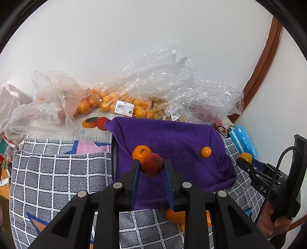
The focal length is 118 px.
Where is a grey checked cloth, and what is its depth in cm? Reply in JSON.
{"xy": [57, 172], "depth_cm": 18.1}
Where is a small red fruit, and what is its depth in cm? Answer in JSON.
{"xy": [152, 166], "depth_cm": 11.1}
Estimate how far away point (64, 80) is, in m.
0.182
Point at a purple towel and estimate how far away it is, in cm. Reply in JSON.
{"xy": [172, 138], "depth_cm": 33.3}
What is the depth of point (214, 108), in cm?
33.3
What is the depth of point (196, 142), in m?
0.348
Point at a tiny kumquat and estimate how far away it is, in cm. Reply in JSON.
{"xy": [205, 152], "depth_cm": 30.1}
